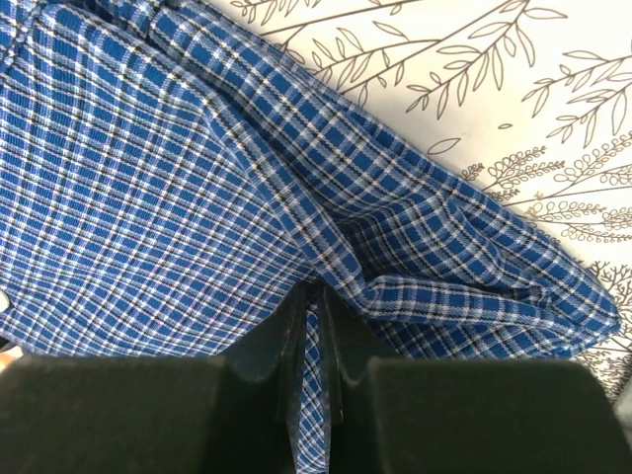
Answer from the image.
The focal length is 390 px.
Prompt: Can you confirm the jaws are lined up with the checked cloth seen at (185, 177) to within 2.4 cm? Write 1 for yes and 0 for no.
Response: 0

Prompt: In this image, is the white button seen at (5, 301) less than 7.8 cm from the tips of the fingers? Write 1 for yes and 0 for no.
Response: 0

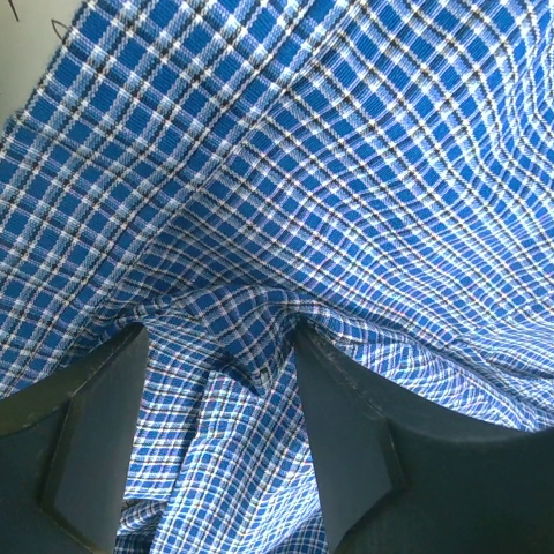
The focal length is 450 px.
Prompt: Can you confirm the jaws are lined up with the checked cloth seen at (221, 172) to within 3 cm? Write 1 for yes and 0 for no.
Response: 0

